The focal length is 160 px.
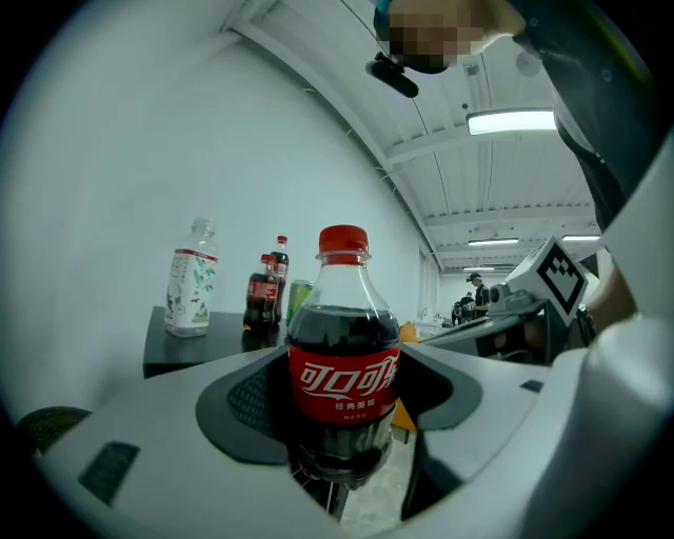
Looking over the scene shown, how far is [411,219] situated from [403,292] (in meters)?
1.416

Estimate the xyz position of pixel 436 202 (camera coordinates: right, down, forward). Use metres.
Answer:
(1.701, -1.141, 2.431)

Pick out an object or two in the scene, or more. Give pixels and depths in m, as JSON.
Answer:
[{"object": "upright cola bottle", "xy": [344, 367], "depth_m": 0.071}]

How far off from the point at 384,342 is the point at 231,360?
8.6cm

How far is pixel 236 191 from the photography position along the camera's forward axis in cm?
64.3

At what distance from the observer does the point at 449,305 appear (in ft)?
14.853

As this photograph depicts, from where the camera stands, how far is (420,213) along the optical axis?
9.358ft

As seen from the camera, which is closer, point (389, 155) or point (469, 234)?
point (389, 155)

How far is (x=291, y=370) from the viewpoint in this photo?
87mm

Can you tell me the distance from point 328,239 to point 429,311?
3.765 meters

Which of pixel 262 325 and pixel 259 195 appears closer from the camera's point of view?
pixel 262 325

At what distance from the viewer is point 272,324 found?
30.6cm

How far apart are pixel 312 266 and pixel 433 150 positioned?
1.718 m

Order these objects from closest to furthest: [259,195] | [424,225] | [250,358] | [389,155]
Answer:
[250,358] < [259,195] < [389,155] < [424,225]

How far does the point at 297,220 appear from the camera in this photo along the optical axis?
3.041ft

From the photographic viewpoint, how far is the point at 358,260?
0.329 ft

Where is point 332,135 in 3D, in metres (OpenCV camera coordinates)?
(-0.065, -1.173, 1.169)

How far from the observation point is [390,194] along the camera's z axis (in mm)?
2058
